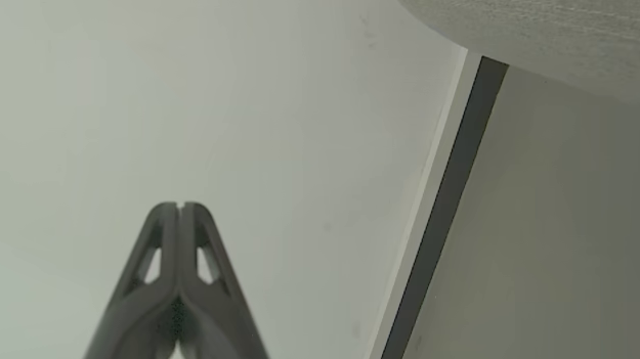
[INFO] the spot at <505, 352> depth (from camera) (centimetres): 73
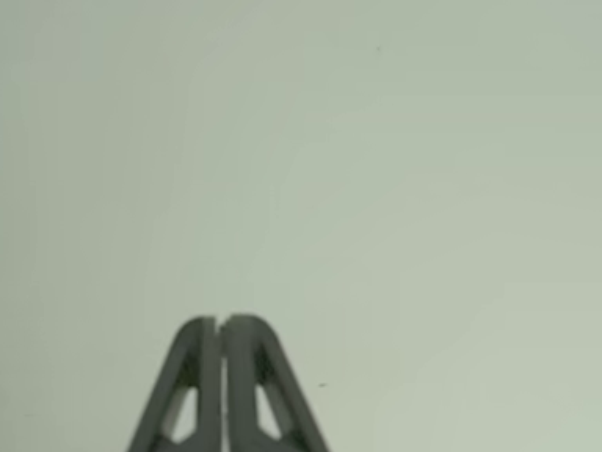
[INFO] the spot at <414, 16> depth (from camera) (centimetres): 62
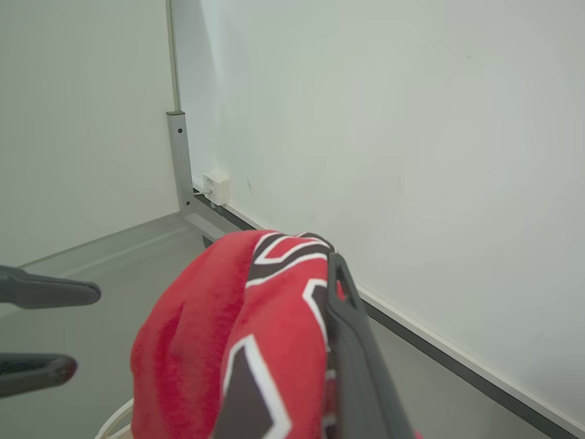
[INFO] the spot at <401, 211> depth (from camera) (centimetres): 60
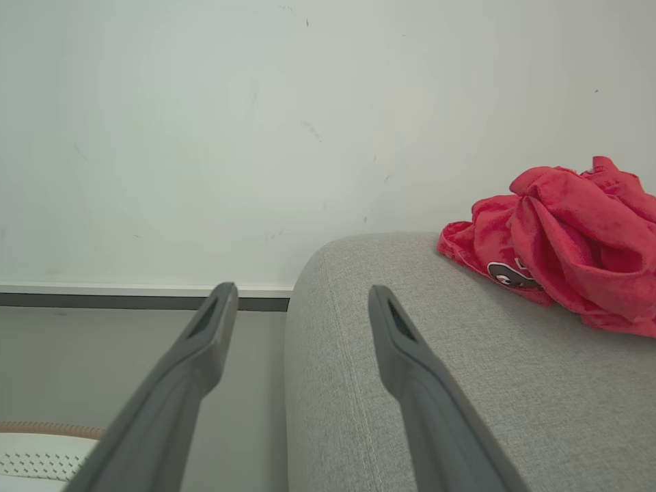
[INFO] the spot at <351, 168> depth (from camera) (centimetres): 67
